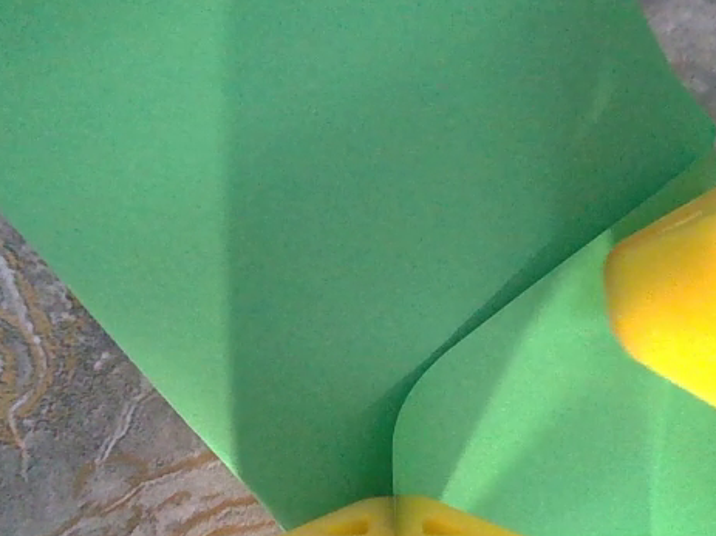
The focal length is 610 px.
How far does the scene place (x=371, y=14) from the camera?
90 mm

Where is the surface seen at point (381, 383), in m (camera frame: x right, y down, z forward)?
(0.003, 0.017, 0.090)

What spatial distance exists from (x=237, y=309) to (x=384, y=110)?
0.036 meters

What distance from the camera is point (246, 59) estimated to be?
85 millimetres

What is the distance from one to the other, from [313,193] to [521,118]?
0.117ft

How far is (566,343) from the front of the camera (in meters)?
0.094

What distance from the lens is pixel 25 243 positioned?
79mm

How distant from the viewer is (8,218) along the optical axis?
0.258 ft

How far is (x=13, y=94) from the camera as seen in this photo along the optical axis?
0.255 feet

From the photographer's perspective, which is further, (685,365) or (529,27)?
(529,27)

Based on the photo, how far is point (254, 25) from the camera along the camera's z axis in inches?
3.36

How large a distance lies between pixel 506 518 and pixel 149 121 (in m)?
0.078

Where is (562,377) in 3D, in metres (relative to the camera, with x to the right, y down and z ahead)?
(0.032, 0.017, 0.094)

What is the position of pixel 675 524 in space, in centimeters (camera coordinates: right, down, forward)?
(5.5, 4.4, 9.9)

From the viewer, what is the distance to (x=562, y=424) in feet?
0.309

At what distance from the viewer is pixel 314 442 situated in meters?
0.088

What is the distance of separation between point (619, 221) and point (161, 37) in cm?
7.4

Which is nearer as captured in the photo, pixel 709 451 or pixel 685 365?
pixel 685 365
